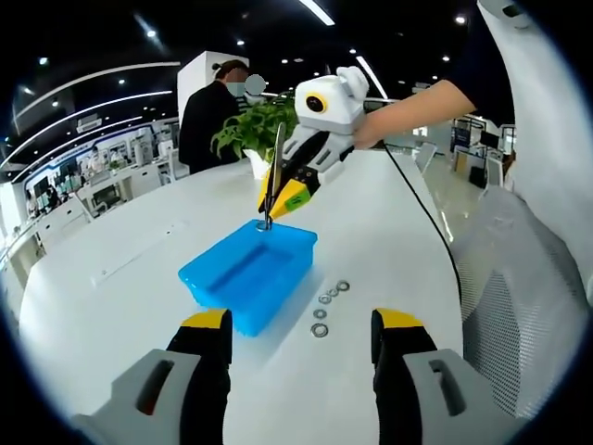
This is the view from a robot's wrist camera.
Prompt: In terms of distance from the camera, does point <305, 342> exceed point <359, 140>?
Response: no

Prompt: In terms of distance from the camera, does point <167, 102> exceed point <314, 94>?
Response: yes

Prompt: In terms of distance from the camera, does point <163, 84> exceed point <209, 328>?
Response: yes

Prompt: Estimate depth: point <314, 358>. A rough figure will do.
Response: Looks like 17 cm.

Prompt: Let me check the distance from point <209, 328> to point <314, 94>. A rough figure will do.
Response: Approximately 23 cm.

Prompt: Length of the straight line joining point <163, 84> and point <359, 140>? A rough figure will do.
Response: Estimated: 541 cm.

